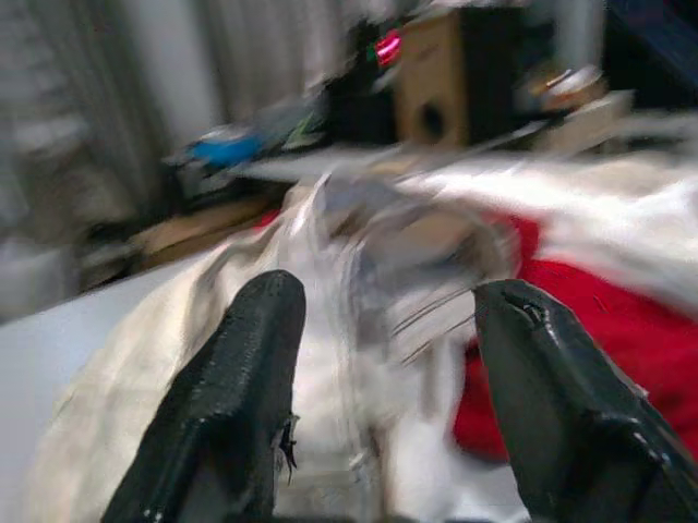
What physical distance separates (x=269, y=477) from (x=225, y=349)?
0.024m

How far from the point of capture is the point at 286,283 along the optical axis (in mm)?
95

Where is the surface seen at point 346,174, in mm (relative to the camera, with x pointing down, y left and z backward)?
(-55, 2, -275)

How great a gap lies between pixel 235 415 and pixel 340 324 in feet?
0.503

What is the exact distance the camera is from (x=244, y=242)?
0.307 m

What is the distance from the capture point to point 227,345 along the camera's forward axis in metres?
0.070

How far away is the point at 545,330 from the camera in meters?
0.073

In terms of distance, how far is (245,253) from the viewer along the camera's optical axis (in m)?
0.301

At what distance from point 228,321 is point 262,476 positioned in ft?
0.084

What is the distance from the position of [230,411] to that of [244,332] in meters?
0.016

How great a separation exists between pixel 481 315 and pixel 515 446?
2.8cm

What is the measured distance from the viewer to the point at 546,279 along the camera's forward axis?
35.1 centimetres

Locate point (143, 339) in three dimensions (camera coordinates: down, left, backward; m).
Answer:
(0.051, 0.138, -0.295)

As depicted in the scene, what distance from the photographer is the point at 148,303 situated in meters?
0.326

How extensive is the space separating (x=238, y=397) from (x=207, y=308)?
0.231m

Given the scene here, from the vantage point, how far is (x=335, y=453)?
0.187 metres

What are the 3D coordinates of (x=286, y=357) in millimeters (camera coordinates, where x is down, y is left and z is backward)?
(18, 12, -85)

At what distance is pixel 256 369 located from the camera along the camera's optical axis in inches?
2.63
